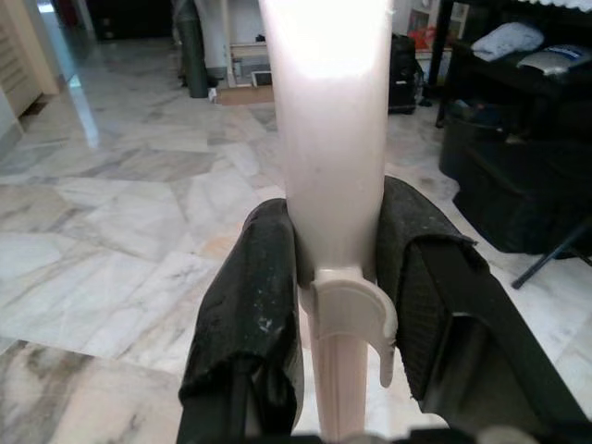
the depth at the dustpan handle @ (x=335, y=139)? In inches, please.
2.7 inches

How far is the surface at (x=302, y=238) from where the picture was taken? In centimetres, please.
7.8 centimetres

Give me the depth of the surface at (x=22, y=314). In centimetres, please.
103.2 centimetres

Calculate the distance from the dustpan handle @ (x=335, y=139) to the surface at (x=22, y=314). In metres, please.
1.263 metres

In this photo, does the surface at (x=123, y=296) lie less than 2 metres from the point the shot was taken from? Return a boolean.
true

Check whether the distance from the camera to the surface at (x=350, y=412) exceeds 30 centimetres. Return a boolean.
false

